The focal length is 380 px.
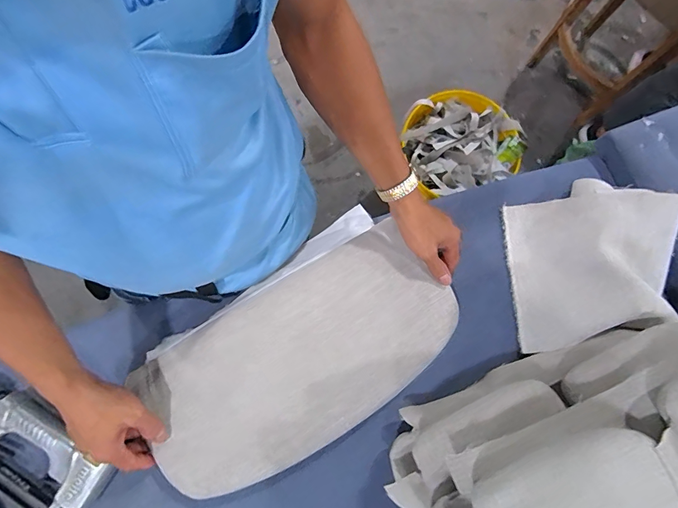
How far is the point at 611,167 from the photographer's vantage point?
0.60 meters

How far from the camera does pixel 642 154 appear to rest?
59.0cm

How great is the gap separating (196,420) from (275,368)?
0.392 feet

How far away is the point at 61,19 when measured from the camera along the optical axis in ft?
0.53

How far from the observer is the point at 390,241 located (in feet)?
1.78

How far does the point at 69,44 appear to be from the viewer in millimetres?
170

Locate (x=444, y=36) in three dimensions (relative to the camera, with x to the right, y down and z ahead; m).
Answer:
(0.439, -0.900, 1.578)

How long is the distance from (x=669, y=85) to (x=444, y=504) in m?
1.26

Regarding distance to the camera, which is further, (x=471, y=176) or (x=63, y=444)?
(x=471, y=176)

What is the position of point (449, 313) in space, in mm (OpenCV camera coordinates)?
(153, 82, 526)

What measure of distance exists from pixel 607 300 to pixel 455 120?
2.291ft

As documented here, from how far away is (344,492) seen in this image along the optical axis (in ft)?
1.69

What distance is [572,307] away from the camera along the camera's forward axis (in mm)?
530

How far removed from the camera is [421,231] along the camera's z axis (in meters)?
0.49

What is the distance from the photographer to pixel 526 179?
0.60 meters

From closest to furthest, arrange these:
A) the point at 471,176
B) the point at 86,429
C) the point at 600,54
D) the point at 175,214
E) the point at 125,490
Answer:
the point at 175,214, the point at 86,429, the point at 125,490, the point at 471,176, the point at 600,54

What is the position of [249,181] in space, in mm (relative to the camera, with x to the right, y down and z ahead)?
(-77, -63, 338)

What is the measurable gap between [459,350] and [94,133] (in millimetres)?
514

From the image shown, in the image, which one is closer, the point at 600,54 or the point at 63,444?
the point at 63,444

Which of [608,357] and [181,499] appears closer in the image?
[608,357]

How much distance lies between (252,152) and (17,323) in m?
0.28

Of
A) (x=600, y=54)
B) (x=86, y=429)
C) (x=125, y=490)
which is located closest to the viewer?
(x=86, y=429)

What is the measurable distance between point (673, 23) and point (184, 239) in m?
1.31
